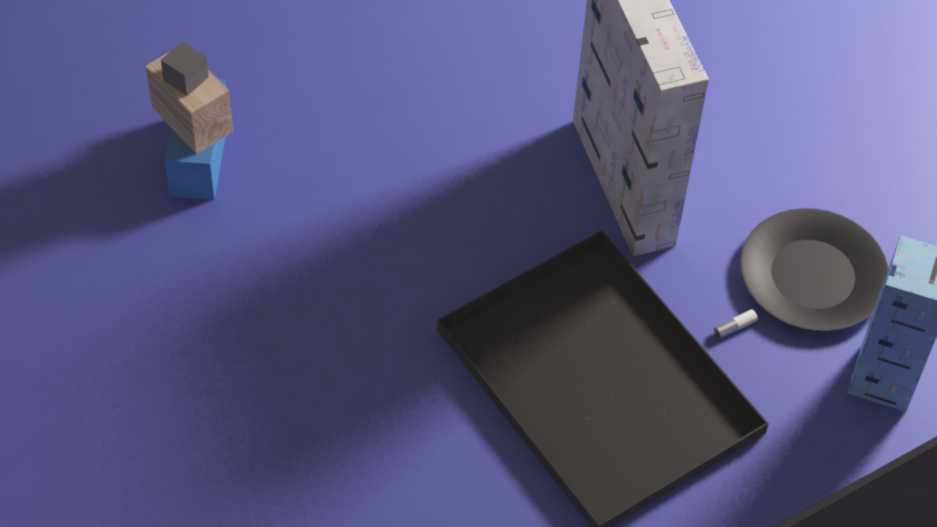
sensor-to-plate seen at (813, 268) distance	233 centimeters
the tray seen at (601, 380) depth from viewpoint	224 centimeters
camera depth of the spot at pixel (654, 50)	212 centimeters
the block seen at (184, 68) z-depth	225 centimeters
d(the block seen at (184, 68), the box seen at (900, 328))	82 centimeters
the spot at pixel (422, 450) distance from viewpoint	218 centimeters
range to the box seen at (900, 328)	212 centimeters
the spot at pixel (508, 416) distance from lens	220 centimeters
